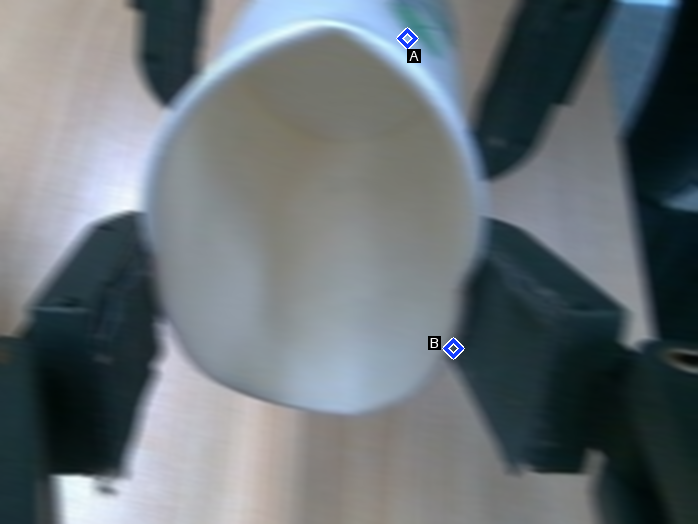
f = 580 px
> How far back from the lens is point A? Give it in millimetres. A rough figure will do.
About 80 mm.
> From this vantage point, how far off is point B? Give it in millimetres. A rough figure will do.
About 101 mm.
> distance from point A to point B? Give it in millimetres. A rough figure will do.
It's about 50 mm.
